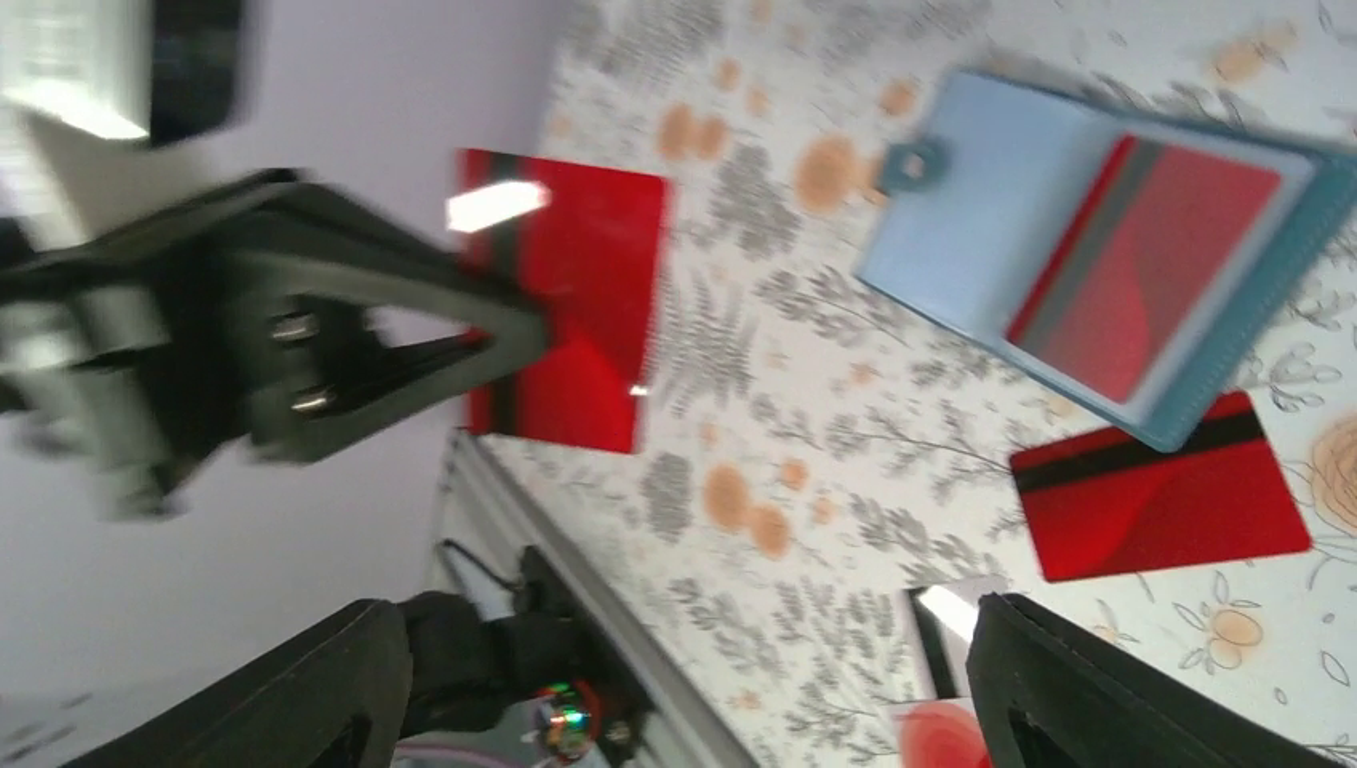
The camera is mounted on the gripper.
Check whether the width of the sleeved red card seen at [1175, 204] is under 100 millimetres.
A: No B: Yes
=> B
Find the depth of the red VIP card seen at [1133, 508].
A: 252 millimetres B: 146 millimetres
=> A
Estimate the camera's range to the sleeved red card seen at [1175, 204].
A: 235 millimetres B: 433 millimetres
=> A
